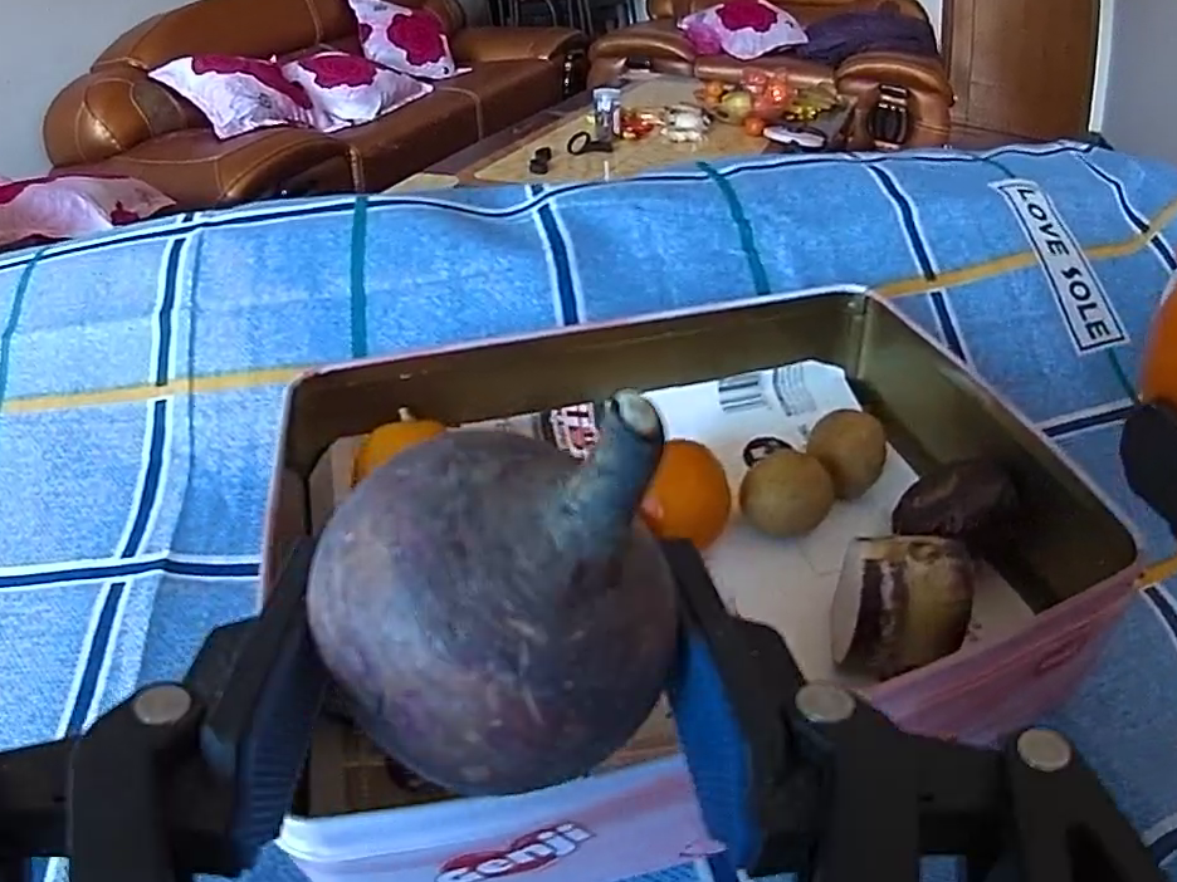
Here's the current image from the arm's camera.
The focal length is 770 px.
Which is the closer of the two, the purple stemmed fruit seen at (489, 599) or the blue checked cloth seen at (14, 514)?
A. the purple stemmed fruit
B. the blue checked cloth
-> A
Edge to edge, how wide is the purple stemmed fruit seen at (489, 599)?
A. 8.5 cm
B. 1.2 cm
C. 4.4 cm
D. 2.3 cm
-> C
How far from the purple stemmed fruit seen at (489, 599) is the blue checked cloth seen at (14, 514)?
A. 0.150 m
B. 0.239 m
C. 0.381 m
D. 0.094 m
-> B
